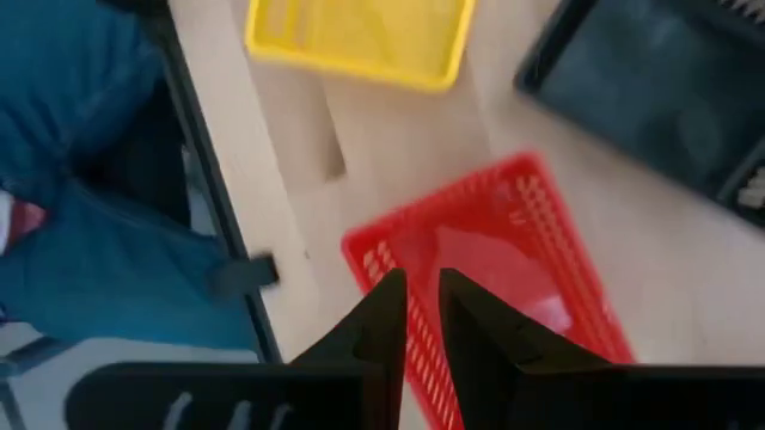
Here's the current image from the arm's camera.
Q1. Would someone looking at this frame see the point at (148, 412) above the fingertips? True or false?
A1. False

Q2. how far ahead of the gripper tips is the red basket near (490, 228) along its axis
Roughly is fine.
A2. 13 cm

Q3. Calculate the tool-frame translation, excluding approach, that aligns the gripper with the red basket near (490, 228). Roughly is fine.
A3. Right by 6 cm, then down by 4 cm

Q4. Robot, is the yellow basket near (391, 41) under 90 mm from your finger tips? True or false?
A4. False

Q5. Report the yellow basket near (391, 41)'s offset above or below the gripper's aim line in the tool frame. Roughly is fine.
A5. Up by 7 cm

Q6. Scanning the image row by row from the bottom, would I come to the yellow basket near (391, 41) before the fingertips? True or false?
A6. False

